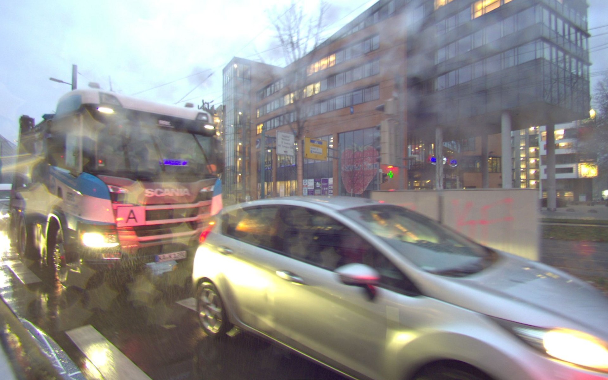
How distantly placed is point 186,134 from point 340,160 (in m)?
30.5

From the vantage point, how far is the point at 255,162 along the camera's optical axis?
63.1 meters

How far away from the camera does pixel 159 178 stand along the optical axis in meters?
5.13

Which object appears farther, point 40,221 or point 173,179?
point 40,221

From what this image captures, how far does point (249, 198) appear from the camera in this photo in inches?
132

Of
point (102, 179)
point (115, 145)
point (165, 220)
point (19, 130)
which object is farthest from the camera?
point (19, 130)

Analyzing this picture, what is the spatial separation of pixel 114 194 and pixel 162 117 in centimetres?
139

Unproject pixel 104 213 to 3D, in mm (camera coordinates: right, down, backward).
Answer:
(-2760, 339, -4470)

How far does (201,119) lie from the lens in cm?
581

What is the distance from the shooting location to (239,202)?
335cm

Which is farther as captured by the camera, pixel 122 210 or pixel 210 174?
pixel 210 174

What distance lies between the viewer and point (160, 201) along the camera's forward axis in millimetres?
5039

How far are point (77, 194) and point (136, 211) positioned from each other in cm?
80

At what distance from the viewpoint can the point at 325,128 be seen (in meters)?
46.2

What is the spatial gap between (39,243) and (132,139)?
274 centimetres

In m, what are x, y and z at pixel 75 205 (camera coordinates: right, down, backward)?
(-3.19, 0.23, -4.50)

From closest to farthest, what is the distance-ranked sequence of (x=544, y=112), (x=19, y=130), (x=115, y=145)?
(x=115, y=145) → (x=19, y=130) → (x=544, y=112)

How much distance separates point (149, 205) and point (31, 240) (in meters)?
3.82

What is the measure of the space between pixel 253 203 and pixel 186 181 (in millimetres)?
2755

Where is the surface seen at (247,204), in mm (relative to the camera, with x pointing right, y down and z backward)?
(-534, 152, -3272)

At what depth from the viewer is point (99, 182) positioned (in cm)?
446

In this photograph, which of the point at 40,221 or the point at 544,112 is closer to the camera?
the point at 40,221

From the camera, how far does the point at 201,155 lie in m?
6.74
